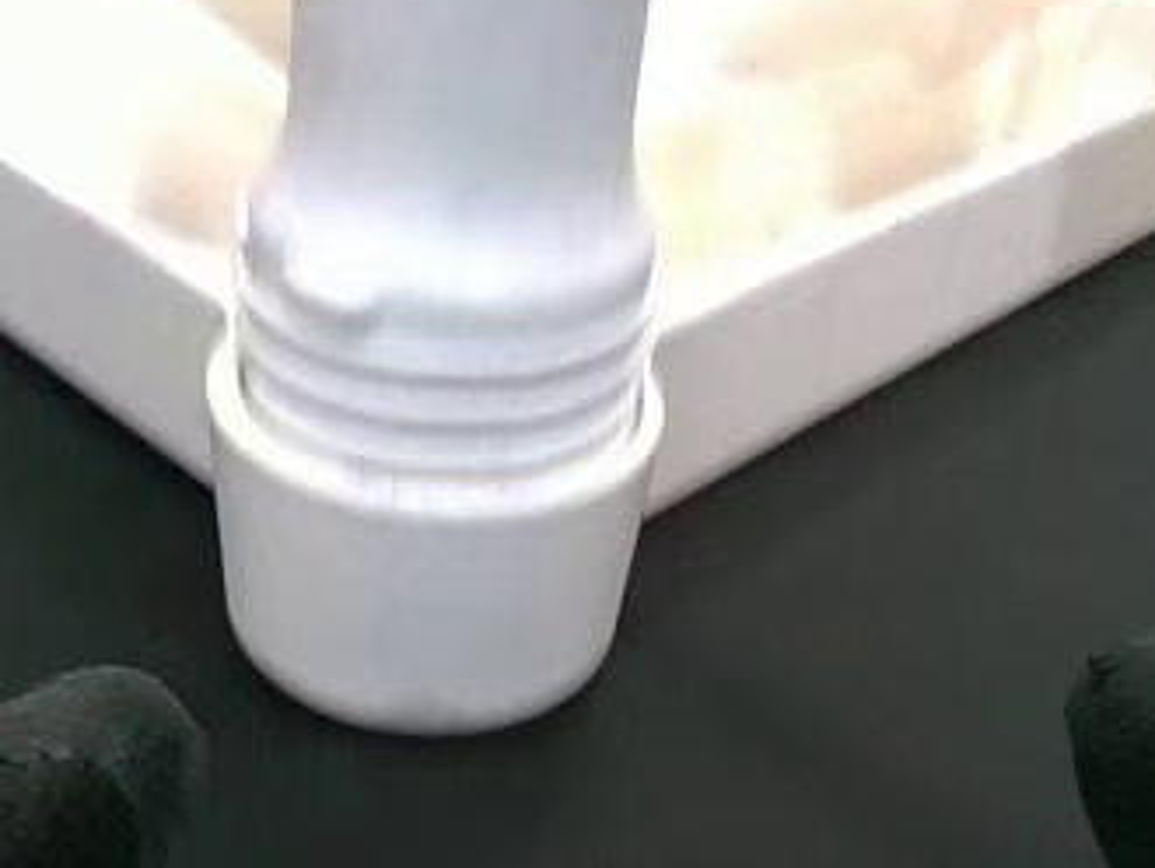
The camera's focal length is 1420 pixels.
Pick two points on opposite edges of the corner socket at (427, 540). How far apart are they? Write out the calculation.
Actual size ≈ 4.8 cm
Endpoints: (222, 523), (631, 558)
Size in pixels = √((631 − 222)² + (558 − 523)²) = 410 px
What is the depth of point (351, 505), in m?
0.149
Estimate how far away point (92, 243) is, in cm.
19.3
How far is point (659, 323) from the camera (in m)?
0.183
